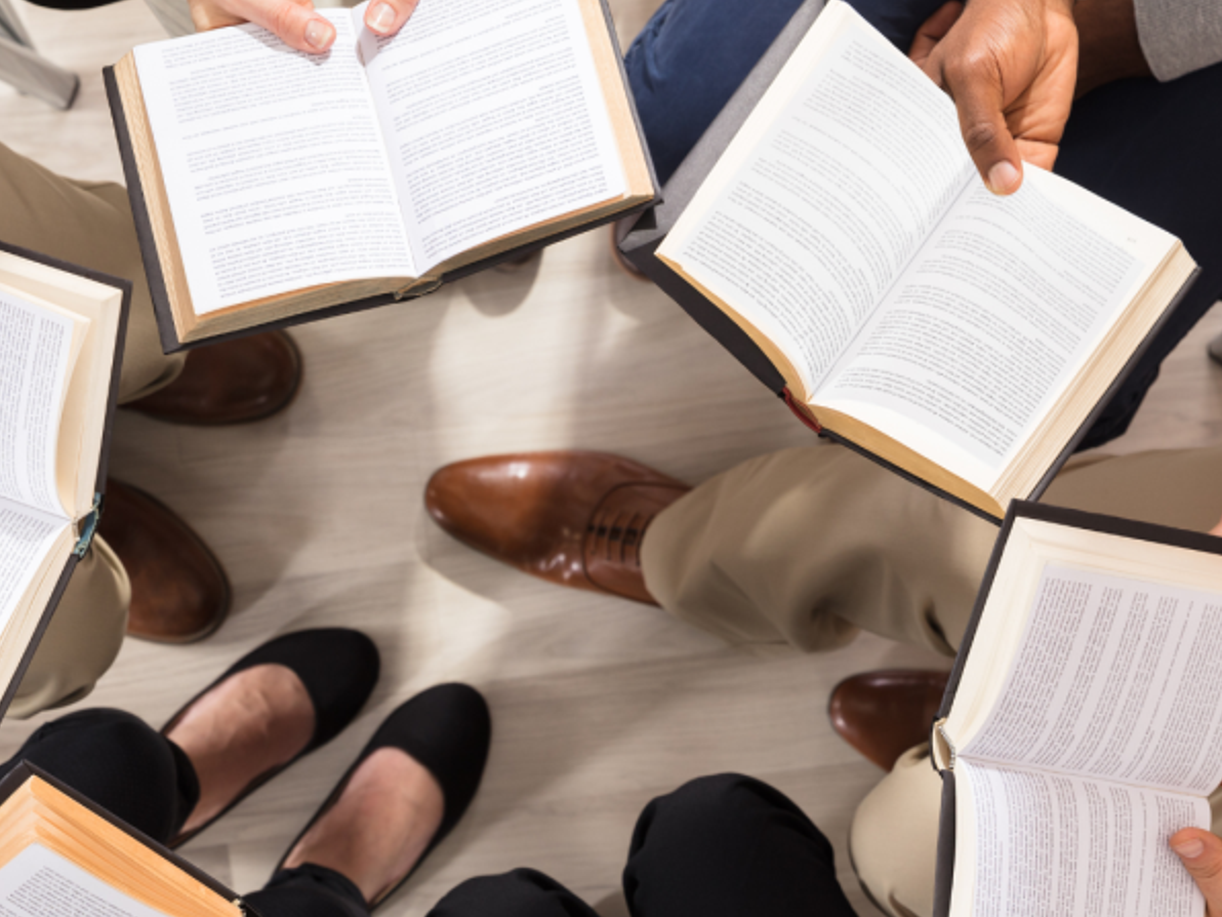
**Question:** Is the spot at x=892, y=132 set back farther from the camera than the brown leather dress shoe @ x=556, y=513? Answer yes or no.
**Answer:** No

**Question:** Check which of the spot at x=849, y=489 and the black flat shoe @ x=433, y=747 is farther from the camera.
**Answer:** The black flat shoe @ x=433, y=747

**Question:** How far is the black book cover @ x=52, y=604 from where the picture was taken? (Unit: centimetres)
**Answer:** 64cm

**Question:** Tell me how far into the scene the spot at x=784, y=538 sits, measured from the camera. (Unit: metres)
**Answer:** 0.81m

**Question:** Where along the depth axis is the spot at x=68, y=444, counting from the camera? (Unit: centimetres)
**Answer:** 62cm

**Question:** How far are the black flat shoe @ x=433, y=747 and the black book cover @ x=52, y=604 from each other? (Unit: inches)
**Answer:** 15in

